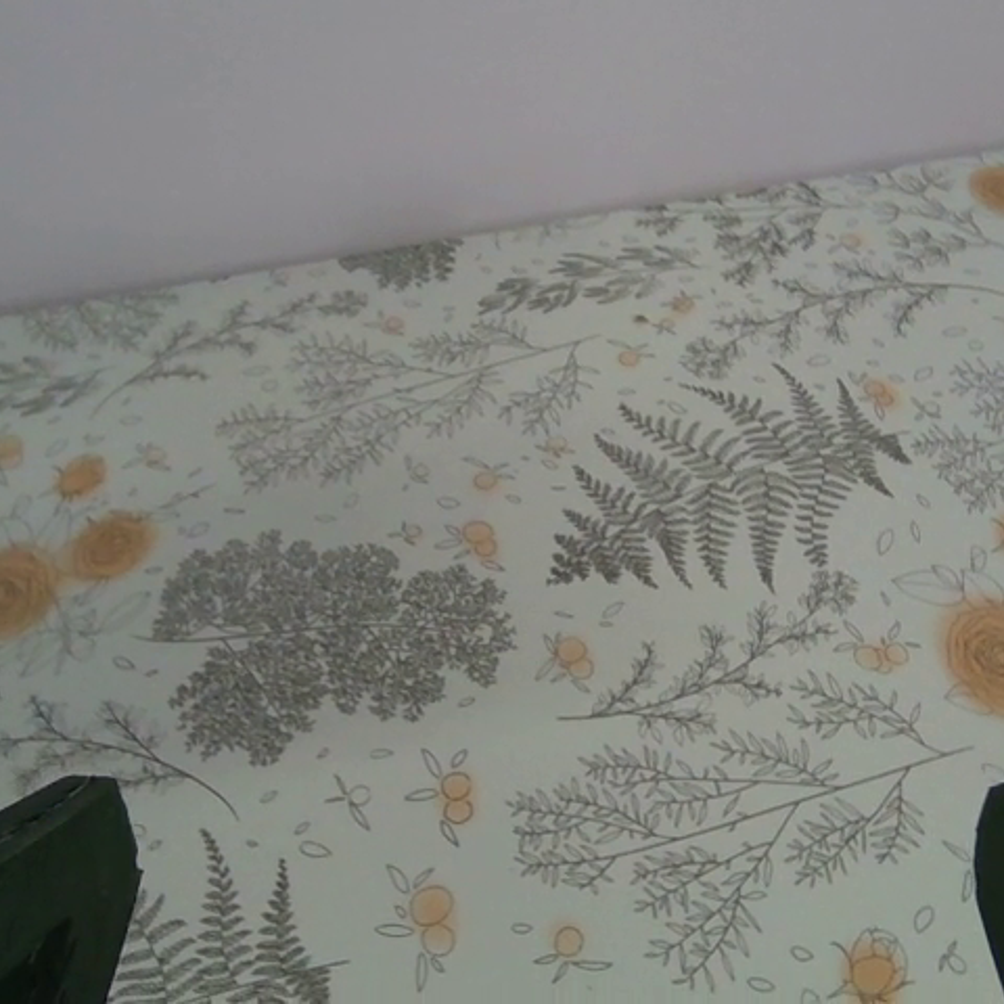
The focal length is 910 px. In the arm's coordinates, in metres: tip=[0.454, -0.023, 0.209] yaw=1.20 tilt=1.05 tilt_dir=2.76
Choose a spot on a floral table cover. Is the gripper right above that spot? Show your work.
Floral table cover: at (486, 526)
Spot straight below the gripper: below the picture
Error right in the picture ≈ -0.026 m
Error up in the picture ≈ 0.166 m
Picture right, in the arm's axes = (cos(yaw), sin(yaw)) = (cos(1.20), sin(1.20)) = (0.362, 0.932)
Picture up, in the arm's axes = (-sin(yaw), cos(yaw)) = (-0.932, 0.362)
Move = error right * picture right + error up * picture up = -0.026 * (0.362, 0.932) + 0.166 * (-0.932, 0.362) = (-0.164, 0.036) m
New position = tip + move = (0.454, -0.023) + (-0.164, 0.036) = (0.290, 0.013) m
Length of the move = sqrt((-0.164)^2 + 0.036^2) = 0.168 m
Lined up (within 0.02 m)? 0.168 >= 0.02, so no
